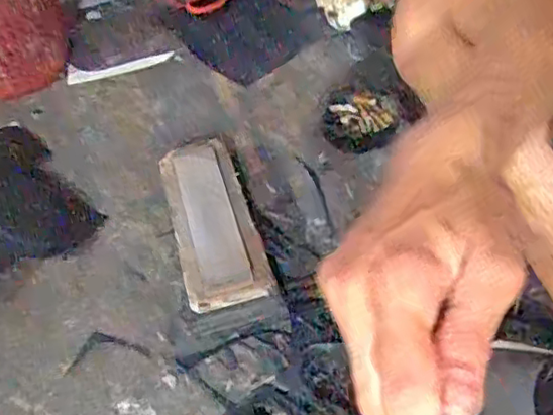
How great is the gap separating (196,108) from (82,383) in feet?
1.294

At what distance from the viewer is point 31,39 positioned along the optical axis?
0.918m

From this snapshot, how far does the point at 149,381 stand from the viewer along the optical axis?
64.5 cm

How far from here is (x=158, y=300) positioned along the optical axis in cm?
71.9

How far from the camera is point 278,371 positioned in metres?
0.634

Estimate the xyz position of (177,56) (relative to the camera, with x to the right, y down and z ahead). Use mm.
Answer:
(-151, -230, 971)

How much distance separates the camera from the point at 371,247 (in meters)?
0.280

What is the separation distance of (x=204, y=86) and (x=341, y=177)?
0.892 ft

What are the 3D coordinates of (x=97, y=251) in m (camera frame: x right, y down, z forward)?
(-0.211, 0.052, 0.758)

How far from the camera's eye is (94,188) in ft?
2.585

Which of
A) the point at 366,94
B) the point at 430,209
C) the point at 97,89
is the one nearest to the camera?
the point at 430,209

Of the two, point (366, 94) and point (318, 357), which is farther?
point (366, 94)

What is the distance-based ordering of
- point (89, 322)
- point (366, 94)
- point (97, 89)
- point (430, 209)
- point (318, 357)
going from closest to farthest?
point (430, 209) → point (318, 357) → point (89, 322) → point (366, 94) → point (97, 89)

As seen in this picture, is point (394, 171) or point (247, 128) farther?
point (247, 128)

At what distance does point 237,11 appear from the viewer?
1034mm

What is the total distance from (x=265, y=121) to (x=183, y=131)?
5.13 inches

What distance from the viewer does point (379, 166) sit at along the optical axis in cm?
76.0

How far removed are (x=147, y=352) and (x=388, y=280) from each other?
45.9 cm

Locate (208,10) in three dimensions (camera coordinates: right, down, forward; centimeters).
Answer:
(-10.6, -30.6, 99.3)

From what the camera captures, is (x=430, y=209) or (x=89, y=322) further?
(x=89, y=322)

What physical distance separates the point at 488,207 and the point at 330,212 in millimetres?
469

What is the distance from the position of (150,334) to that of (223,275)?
10.1 centimetres

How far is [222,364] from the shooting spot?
64.6 centimetres
